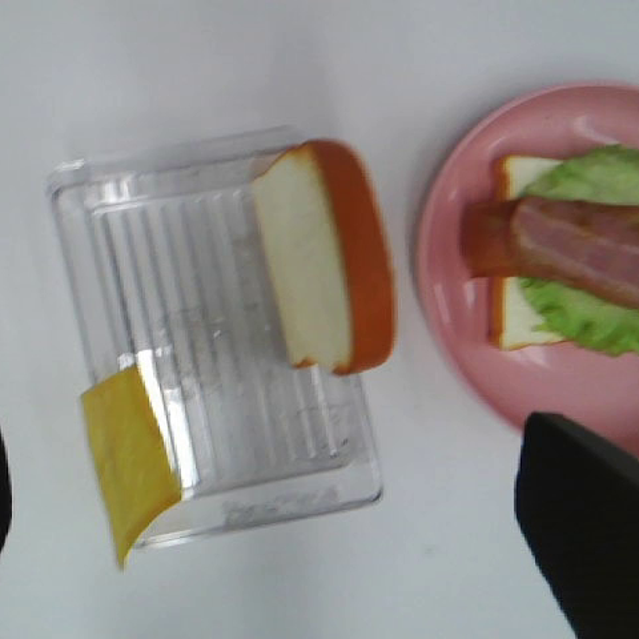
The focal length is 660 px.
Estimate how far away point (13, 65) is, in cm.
37.1
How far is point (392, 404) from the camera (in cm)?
37.6
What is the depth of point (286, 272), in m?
0.327
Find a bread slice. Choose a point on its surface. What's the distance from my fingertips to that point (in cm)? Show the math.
Where the fingertips would meet: at (261, 463), depth ≈ 12.1 cm
Bread slice: at (316, 207), depth ≈ 25.1 cm
Ahead = object depth - fingertip depth = 25.1 - 12.1 = 13.0 cm
Right of the fingertips ≈ 2.1 cm
Down from the fingertips ≈ -6.4 cm
Distance = √(ahead² + right² + down²) = √(13.0² + 2.1² + (-6.4)²) = 14.6 cm
